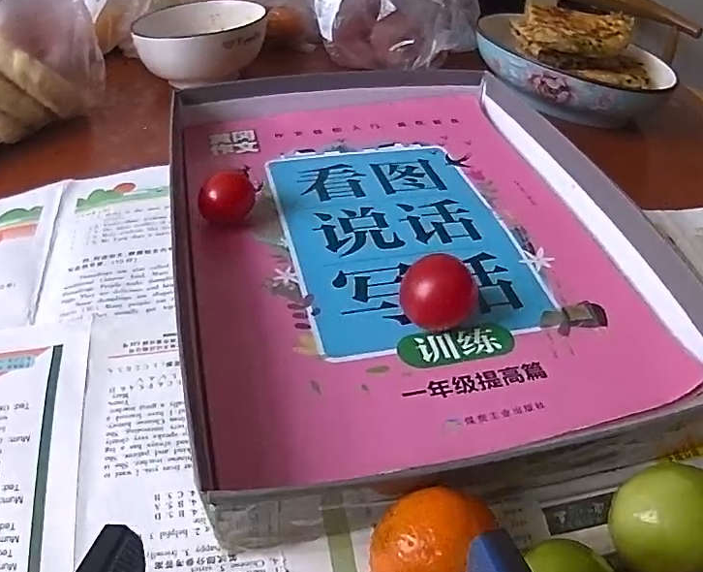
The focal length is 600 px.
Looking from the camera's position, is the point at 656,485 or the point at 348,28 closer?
the point at 656,485

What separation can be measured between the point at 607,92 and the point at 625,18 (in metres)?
0.133

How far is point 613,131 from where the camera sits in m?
0.457

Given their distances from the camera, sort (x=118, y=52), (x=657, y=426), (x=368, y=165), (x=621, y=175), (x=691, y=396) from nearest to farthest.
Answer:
(x=657, y=426), (x=691, y=396), (x=368, y=165), (x=621, y=175), (x=118, y=52)

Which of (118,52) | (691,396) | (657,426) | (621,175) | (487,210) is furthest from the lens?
(118,52)

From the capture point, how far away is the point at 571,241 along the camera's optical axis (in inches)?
12.15

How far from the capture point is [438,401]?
223 mm

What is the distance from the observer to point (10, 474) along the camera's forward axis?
199 millimetres

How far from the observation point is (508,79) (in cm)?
45.7

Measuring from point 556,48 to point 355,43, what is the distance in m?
0.166

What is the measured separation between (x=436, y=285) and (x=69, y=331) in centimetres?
16.7

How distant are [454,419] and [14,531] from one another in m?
0.171

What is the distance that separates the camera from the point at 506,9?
0.643 m

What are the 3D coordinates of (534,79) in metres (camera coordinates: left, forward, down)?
(-0.142, 0.433, -0.163)

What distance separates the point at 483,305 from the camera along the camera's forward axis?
26.7 centimetres

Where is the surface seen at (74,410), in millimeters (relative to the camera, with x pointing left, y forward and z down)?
(114, 224, 49)

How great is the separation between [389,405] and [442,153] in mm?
205

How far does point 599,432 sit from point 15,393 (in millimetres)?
234

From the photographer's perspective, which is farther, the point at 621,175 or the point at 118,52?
the point at 118,52

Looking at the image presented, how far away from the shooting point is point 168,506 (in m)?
0.196

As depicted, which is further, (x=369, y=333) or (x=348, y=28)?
(x=348, y=28)

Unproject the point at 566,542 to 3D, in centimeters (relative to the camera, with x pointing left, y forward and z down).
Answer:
(-6.5, 15.6, 7.3)

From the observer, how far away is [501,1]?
2.080 feet
